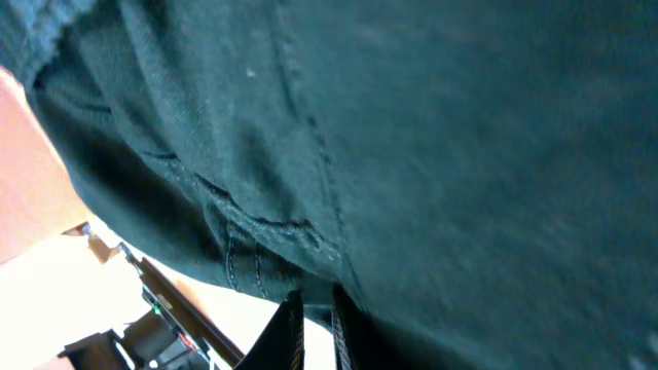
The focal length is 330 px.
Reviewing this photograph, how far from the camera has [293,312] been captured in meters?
0.077

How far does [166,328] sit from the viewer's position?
459 millimetres

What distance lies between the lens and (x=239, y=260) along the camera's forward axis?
0.115 meters

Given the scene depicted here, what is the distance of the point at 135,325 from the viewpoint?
45.8 centimetres

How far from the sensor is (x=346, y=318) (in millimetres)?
74

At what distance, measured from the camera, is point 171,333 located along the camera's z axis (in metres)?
0.454

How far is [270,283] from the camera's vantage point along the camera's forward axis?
4.30 inches

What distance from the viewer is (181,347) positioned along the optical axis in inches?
18.16

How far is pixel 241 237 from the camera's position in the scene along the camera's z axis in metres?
0.115
